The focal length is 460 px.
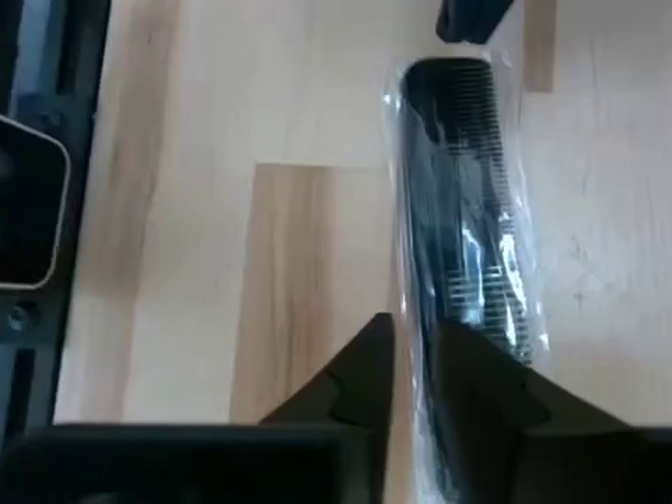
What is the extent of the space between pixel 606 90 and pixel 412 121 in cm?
5.7

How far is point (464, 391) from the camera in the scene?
0.078m

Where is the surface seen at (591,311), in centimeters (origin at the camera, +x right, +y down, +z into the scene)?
(7.1, 1.7, 12.1)

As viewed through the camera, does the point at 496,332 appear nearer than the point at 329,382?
No

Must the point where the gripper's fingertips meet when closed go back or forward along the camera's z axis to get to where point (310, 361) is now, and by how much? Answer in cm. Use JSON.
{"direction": "forward", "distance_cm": 2.4}

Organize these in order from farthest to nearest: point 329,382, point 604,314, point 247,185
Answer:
point 247,185 → point 604,314 → point 329,382

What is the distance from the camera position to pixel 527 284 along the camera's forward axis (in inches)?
4.89

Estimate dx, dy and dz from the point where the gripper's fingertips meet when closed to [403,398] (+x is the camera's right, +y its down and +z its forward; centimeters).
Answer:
(0.0, 2.2, 1.9)

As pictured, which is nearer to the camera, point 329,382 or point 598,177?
point 329,382

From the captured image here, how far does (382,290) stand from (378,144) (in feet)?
0.142

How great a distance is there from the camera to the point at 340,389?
0.068m

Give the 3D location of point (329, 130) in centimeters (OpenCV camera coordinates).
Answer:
(-0.2, -3.7, 13.8)

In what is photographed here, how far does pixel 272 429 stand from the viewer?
3.6cm

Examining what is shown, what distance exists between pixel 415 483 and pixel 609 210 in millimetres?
94

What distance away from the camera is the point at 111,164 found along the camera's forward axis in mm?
149

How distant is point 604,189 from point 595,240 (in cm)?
1.5

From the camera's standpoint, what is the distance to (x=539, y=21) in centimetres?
13.1

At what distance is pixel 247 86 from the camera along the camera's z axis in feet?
0.473

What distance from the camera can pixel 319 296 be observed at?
13.4cm

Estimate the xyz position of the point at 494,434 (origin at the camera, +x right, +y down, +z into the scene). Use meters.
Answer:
(0.023, 0.027, 0.065)

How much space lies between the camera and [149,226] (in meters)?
0.145

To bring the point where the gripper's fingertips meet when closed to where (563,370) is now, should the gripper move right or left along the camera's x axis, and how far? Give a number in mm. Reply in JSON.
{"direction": "right", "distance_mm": 44}

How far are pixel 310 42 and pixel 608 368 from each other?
130 mm

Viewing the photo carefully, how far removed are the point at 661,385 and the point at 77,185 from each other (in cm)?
18.1

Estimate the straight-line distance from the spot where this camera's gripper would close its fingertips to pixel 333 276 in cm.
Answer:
3.4

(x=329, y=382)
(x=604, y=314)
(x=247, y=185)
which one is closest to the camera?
(x=329, y=382)

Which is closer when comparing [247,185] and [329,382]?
[329,382]
